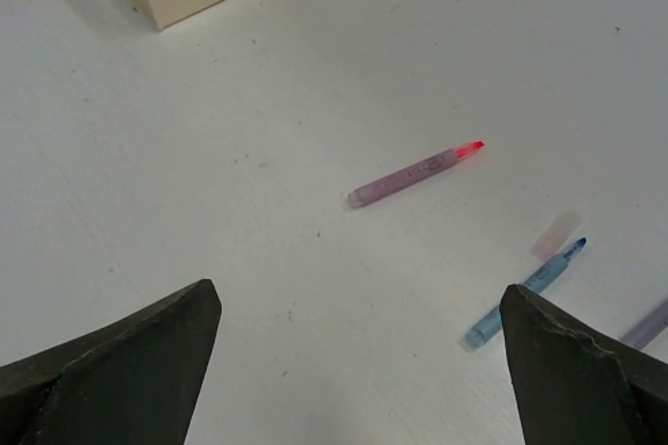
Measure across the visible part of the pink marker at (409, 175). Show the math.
Physical size ≈ 10.7 cm
Endpoints: (348, 203), (484, 142)
Size in the image = √((484 - 348)² + (203 - 142)²) = 149 px
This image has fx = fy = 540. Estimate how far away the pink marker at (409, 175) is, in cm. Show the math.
Distance = focal length × physical size / size in the image = 540 × 10.7 / 149 = 38.8 cm
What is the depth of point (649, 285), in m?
0.331
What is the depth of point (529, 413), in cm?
12.6
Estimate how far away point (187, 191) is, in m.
0.347
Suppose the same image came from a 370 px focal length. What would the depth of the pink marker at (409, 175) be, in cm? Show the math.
Distance = focal length × physical size / size in the image = 370 × 10.7 / 149 = 26.6 cm
